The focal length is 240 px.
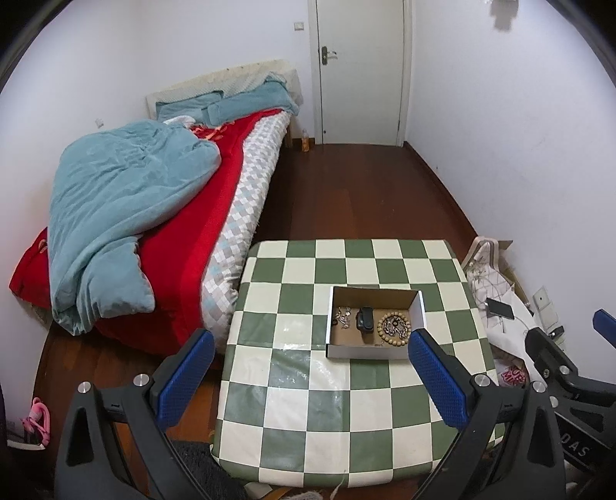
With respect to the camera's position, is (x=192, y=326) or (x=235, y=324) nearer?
(x=235, y=324)

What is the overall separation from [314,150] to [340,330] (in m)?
2.114

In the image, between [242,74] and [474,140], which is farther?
[242,74]

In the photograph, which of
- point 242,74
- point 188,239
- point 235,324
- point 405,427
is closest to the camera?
point 405,427

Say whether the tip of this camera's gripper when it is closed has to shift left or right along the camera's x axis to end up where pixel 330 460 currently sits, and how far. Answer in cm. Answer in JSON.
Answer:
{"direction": "right", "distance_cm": 3.6}

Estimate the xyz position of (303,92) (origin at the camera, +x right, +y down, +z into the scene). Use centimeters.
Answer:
(-6.1, -160.8, 183.3)

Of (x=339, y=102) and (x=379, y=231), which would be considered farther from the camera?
(x=339, y=102)

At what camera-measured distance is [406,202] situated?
1.531 meters

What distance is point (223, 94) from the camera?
170.8cm

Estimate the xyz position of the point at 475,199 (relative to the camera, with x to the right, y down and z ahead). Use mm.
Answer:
(1017, -377, 1160)

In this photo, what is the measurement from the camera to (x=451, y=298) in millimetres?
500

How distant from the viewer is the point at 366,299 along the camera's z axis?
1.562 feet

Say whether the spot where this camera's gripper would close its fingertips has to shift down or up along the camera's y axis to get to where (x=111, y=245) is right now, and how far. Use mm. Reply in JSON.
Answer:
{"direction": "up", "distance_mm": 75}

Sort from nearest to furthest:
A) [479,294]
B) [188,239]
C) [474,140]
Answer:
[188,239], [479,294], [474,140]

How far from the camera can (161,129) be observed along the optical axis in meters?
1.009

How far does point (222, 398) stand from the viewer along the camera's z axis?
376 millimetres

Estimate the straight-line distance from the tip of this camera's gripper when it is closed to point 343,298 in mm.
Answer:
359

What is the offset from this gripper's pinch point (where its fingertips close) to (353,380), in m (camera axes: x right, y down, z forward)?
(0.081, 0.189, 0.268)

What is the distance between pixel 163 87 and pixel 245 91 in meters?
0.980

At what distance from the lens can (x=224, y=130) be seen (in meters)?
1.362

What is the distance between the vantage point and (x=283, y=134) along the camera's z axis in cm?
141.5

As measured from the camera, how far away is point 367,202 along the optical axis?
1.537 metres

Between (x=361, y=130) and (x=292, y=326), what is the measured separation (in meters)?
2.304

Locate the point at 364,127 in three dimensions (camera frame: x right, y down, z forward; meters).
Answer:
(0.565, -1.376, 2.114)

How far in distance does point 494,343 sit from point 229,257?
0.940 meters

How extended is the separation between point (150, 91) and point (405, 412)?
3076 mm

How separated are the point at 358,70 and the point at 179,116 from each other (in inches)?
67.88
